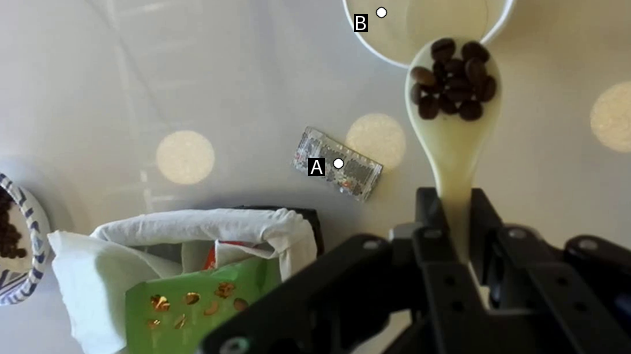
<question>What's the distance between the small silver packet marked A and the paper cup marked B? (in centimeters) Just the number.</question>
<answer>13.2</answer>
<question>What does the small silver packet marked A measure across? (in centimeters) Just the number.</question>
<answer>3.5</answer>
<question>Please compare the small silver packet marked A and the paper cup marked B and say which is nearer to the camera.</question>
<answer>paper cup</answer>
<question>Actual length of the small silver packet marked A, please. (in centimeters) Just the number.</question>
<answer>7.5</answer>
